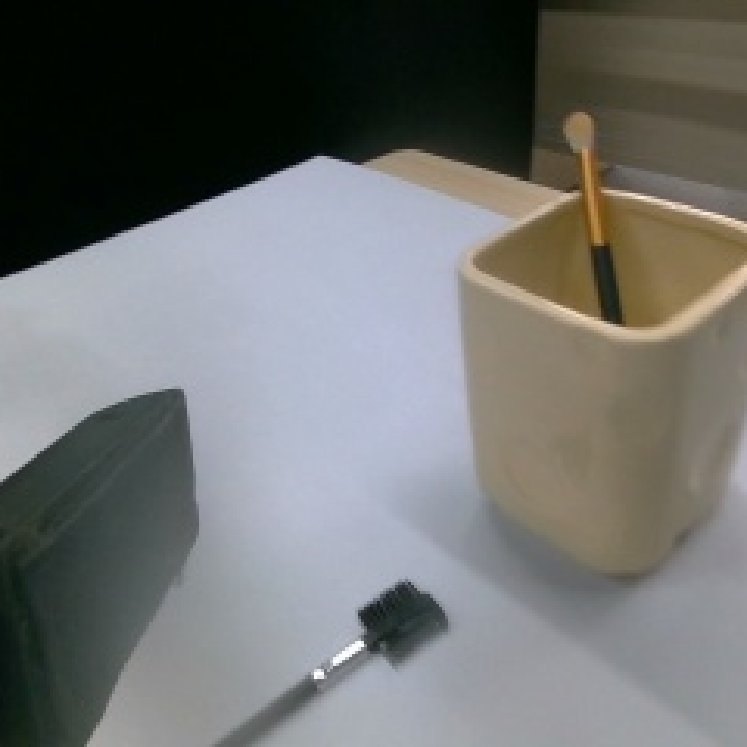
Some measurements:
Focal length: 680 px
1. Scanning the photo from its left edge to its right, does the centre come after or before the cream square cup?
before
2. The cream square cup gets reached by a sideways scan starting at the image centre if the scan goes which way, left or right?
right
